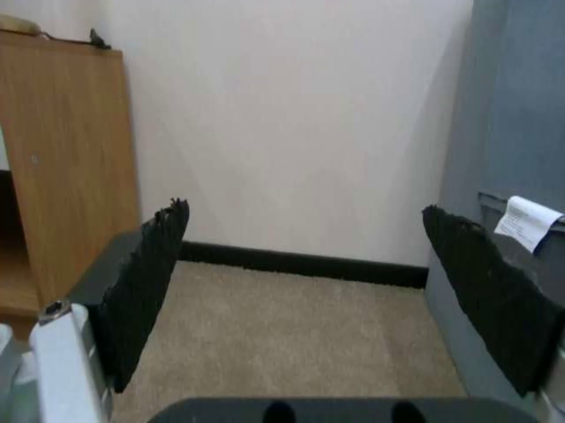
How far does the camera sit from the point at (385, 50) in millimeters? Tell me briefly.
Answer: Approximately 683 mm.
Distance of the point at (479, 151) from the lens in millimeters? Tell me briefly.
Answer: 566 mm, roughly.
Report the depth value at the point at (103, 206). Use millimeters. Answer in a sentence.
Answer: Its depth is about 691 mm.
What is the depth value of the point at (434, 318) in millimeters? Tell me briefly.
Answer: Looks like 712 mm.
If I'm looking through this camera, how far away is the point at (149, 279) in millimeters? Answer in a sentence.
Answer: It's roughly 92 mm from the lens.
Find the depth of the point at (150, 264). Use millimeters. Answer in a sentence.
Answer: That's 94 mm.
